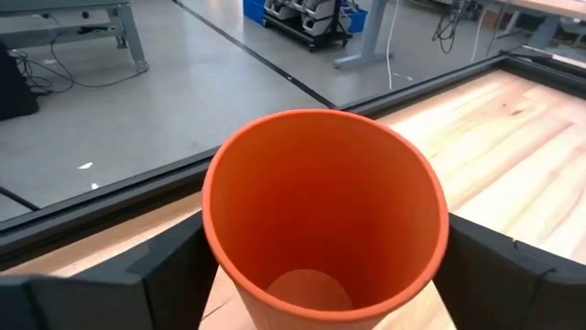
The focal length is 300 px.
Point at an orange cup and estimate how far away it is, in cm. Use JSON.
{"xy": [326, 225], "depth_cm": 15.5}
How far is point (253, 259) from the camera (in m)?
0.14
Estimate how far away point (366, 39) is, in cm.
257.7
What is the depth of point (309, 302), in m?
0.17
